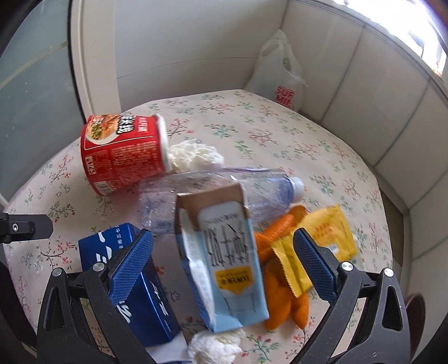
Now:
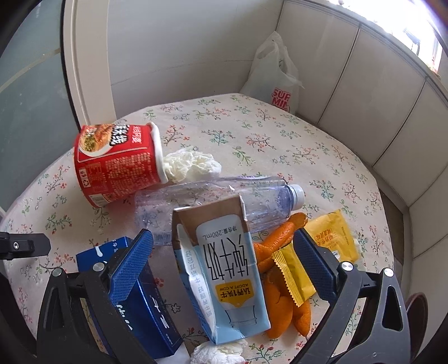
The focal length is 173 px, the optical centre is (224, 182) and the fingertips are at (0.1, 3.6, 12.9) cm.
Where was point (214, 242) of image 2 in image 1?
[215, 228]
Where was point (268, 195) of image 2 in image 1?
[268, 186]
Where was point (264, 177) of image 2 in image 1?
[265, 169]
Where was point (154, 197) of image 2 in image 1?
[158, 185]
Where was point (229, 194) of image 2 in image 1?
[231, 183]
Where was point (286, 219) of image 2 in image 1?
[285, 211]
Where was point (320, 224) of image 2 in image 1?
[319, 217]
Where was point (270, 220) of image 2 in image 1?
[271, 212]
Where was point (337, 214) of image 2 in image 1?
[337, 209]
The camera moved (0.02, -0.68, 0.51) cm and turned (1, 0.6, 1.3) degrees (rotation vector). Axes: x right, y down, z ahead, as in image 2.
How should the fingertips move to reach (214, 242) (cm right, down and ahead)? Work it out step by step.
Match in image 1: (215, 228)
Lens distortion: too large to triangulate
Estimated depth ≈ 12.0 cm
Right of the camera = (x - centre x) × depth / focal length = (214 - 224) × 12.0 / 173 = -0.7 cm
Down from the camera = (y - centre y) × depth / focal length = (242 - 182) × 12.0 / 173 = 4.2 cm
Offset = (right, down, depth) - fingertips = (-0.7, 4.2, 12.0) - (0.1, 3.6, 12.9) = (-0.8, 0.6, -0.9) cm
Would closing now pinch that exact spot? yes
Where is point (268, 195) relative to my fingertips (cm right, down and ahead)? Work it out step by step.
Match in image 1: (268, 186)
Lens distortion: small
Without the rotation = (268, 186) rotated by (-1, -0.6, -1.3) degrees = (266, 188)
Parallax in y = 188 - 195 = -7 px, too small to triangulate
Estimated depth ≈ 16.9 cm
Right of the camera = (x - centre x) × depth / focal length = (268 - 224) × 16.9 / 173 = 4.3 cm
Down from the camera = (y - centre y) × depth / focal length = (195 - 182) × 16.9 / 173 = 1.3 cm
Offset = (right, down, depth) - fingertips = (4.3, 1.3, 16.9) - (0.1, 3.6, 12.9) = (4.2, -2.3, 4.0) cm
Would closing now pinch that exact spot? no
